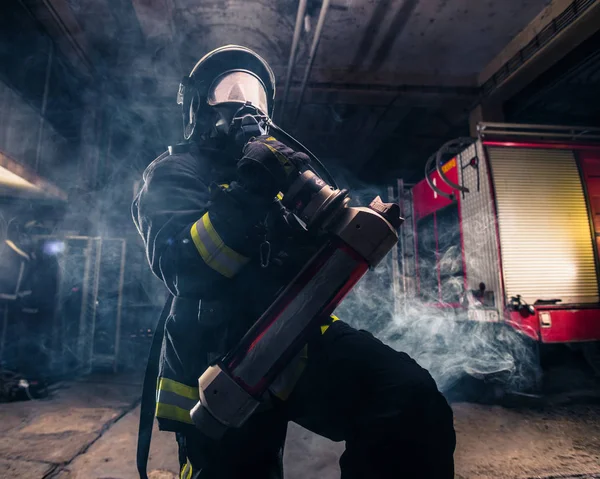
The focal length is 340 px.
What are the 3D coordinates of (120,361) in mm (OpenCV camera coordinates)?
(-3326, 2261, 6355)

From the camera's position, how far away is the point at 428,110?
6922mm

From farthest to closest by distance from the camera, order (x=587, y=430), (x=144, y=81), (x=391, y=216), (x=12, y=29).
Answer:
1. (x=144, y=81)
2. (x=12, y=29)
3. (x=587, y=430)
4. (x=391, y=216)

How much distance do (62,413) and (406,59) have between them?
687cm

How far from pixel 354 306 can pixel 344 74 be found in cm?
466

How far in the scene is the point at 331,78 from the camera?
586 centimetres

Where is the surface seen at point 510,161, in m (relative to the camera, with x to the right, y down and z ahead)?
(2.82, -1.04, 4.59)

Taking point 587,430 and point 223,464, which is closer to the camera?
point 223,464

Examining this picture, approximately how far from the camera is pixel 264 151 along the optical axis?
126cm

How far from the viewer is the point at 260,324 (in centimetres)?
126

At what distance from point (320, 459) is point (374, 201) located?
7.78 ft

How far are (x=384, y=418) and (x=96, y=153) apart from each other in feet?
21.1

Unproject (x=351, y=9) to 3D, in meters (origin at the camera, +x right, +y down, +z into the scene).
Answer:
(0.68, -3.05, 4.55)

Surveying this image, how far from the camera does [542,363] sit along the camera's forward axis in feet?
14.2

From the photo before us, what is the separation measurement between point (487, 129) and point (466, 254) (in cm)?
179

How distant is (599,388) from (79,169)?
860 cm

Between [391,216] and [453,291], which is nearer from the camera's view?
[391,216]

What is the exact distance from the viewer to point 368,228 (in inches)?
48.5

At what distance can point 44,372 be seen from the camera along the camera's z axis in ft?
19.0

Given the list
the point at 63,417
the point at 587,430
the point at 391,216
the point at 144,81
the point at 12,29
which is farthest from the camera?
the point at 144,81

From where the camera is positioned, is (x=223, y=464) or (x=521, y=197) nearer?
(x=223, y=464)

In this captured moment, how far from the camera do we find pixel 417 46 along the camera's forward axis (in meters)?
5.29

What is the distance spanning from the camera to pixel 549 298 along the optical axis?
4223mm
